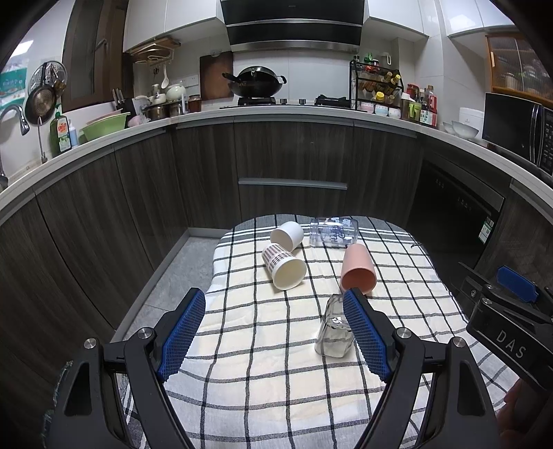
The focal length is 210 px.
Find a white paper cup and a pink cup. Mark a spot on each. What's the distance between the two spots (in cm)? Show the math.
White paper cup: pixel (287, 270), depth ≈ 40.2 cm
Pink cup: pixel (358, 267), depth ≈ 37.1 cm
Offset across the image ≈ 13.2 cm
Depth offset = 40.2 - 37.1 = 3.1 cm
Straight-line distance = √(offset across the image² + depth offset²) = √(13.2² + 3.1²) = 13.6 cm
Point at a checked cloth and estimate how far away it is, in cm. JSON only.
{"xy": [252, 382], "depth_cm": 25.9}
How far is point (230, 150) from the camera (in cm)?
103.6
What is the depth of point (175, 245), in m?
1.21
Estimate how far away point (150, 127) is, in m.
0.80
